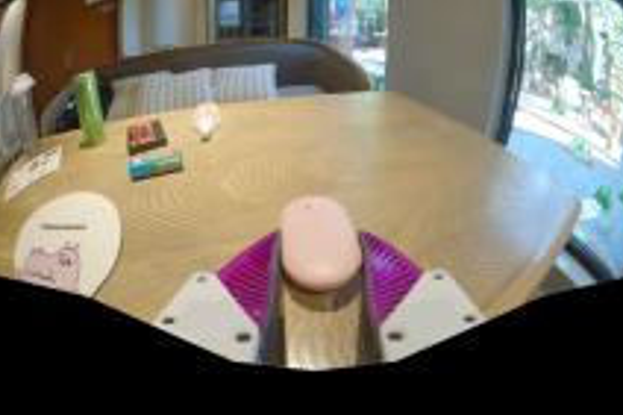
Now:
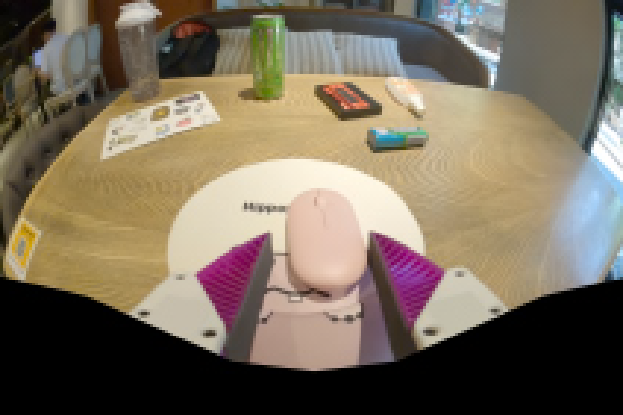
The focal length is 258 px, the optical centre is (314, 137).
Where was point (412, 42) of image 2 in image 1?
[291, 64]
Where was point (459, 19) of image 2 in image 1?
[349, 30]
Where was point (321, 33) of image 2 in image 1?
[198, 71]
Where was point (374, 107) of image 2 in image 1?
[158, 139]
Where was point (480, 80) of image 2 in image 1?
[360, 87]
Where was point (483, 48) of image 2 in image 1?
[371, 55]
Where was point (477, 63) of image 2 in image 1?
[354, 70]
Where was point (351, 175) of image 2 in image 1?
[100, 203]
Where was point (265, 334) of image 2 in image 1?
out of view
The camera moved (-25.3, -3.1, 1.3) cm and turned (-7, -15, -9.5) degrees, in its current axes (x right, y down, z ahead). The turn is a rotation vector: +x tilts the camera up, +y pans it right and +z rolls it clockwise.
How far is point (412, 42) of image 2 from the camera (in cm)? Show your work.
Match in image 1: (291, 64)
Lens distortion: too large to triangulate
Depth ~ 136.1 cm
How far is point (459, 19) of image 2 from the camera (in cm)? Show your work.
Match in image 1: (349, 30)
Lens distortion: too large to triangulate
Depth ~ 165.1 cm
